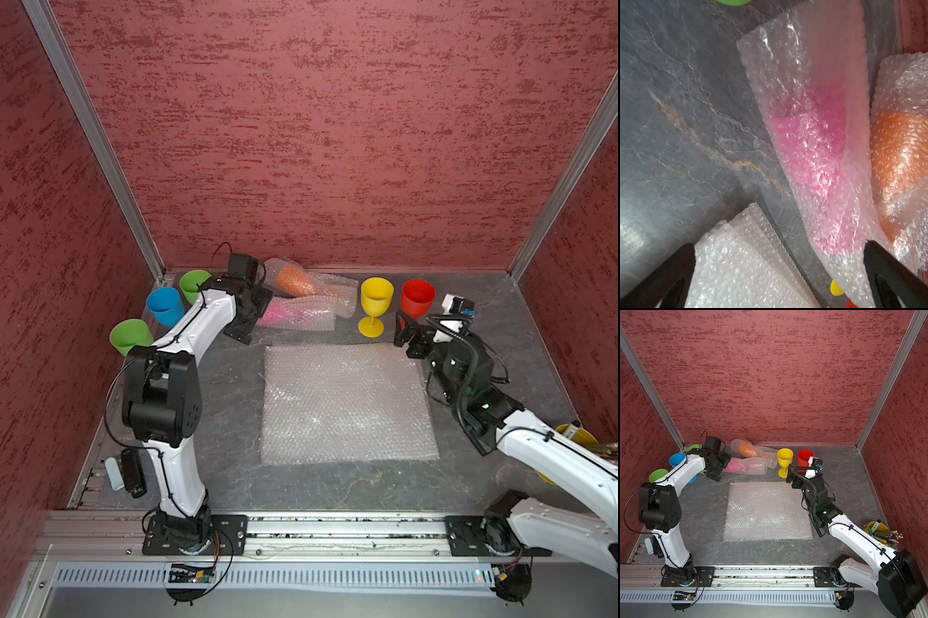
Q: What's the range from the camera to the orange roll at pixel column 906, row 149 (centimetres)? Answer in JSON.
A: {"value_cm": 19.8}
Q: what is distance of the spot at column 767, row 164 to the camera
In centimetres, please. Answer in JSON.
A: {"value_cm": 20.9}
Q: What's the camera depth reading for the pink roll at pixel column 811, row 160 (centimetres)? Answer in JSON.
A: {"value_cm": 14.1}
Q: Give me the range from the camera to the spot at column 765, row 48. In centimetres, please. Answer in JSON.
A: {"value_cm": 10.9}
